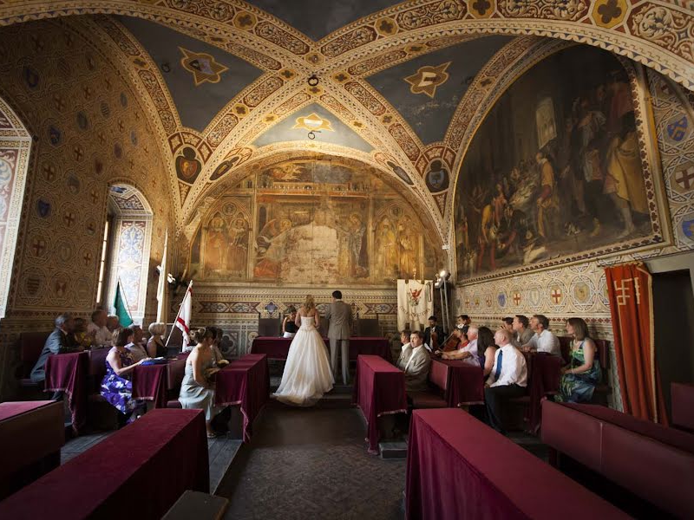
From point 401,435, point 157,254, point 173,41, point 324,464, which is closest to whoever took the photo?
point 324,464

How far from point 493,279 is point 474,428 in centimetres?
698

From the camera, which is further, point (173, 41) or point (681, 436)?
point (173, 41)

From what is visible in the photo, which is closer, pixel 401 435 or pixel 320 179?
pixel 401 435

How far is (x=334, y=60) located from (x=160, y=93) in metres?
4.39

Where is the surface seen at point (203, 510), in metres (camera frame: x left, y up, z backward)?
(0.58, -1.01, -1.40)

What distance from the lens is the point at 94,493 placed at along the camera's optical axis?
1.57 m

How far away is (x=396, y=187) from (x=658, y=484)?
38.7 feet

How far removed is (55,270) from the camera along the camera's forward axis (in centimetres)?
566

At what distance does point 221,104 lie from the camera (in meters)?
9.24

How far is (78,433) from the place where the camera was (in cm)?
468

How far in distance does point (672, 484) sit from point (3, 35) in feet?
27.1

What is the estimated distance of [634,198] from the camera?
5.26 metres

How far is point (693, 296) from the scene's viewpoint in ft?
15.8

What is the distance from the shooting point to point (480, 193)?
9718 mm

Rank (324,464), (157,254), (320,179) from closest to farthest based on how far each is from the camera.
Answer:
(324,464), (157,254), (320,179)

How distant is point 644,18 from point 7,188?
8.83 meters

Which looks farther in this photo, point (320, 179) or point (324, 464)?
point (320, 179)

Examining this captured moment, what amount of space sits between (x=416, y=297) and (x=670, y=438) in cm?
981

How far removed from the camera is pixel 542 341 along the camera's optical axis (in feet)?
20.3

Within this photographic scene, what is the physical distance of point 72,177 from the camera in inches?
238

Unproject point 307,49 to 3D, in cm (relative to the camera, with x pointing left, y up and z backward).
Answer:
(87, 458, -759)

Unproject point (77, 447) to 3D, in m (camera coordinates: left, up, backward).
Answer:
(3.36, -2.34, -4.21)
